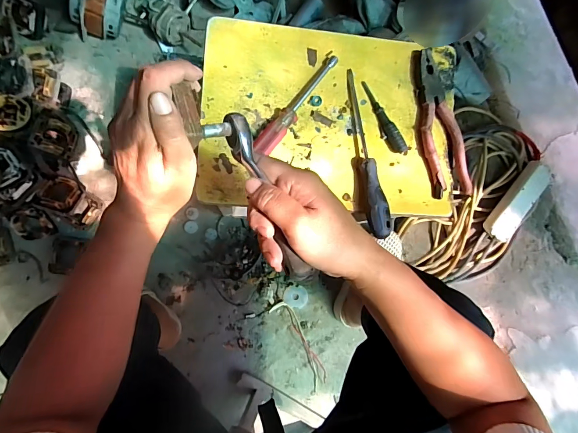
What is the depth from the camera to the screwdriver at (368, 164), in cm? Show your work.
Edges: (347, 69), (386, 238)
True span parallel to the image plane ≈ 21.9 cm
Apparent span = sqrt((386 - 347)^2 + (238 - 69)^2) = 173 px
Focal length ≈ 350 px
Depth = focal length * true span / apparent span = 350 * 21.9 / 173 = 44.3 cm
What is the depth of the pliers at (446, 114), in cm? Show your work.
Edges: (420, 53), (446, 188)
True span parallel to the image plane ≈ 18.1 cm
Apparent span = sqrt((446 - 420)^2 + (188 - 53)^2) = 137 px
Depth = focal length * true span / apparent span = 350 * 18.1 / 137 = 46.2 cm
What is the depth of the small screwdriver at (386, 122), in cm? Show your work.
Edges: (361, 82), (405, 154)
True span parallel to the image plane ≈ 11.0 cm
Apparent span = sqrt((405 - 361)^2 + (154 - 82)^2) = 84 px
Depth = focal length * true span / apparent span = 350 * 11.0 / 84 = 45.8 cm
